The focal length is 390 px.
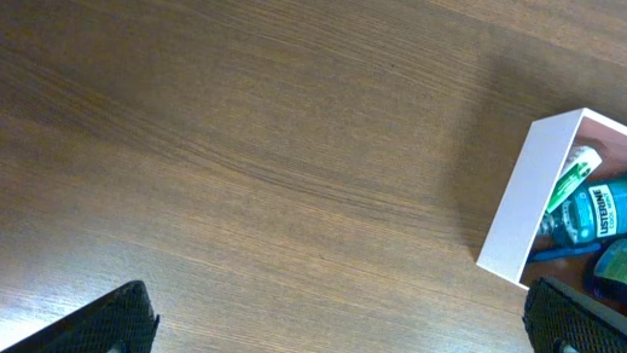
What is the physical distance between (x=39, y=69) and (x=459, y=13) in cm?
50.4

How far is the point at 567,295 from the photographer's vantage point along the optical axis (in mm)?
77

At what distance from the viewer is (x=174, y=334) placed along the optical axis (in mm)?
460

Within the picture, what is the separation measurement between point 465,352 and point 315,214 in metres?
0.241

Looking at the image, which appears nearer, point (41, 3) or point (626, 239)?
point (626, 239)

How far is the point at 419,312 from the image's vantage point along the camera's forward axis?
45.8 centimetres

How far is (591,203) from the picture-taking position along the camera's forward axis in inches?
16.70

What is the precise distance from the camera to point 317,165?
465mm

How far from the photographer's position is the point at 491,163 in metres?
0.463

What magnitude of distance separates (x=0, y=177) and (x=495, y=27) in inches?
23.97

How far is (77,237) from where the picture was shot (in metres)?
0.464

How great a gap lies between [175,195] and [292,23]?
0.245 meters

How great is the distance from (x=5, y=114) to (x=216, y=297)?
1.041ft

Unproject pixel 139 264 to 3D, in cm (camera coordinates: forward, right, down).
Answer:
(46.3, -19.5, 9.8)

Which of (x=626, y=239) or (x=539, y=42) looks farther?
(x=539, y=42)

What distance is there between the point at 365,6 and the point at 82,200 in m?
0.400

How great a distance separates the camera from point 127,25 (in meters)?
0.471

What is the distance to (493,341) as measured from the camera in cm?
45.6

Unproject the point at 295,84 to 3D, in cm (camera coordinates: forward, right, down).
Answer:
(46.8, -2.1, -11.1)

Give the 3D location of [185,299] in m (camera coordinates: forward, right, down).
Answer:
(0.461, -0.143, 0.138)
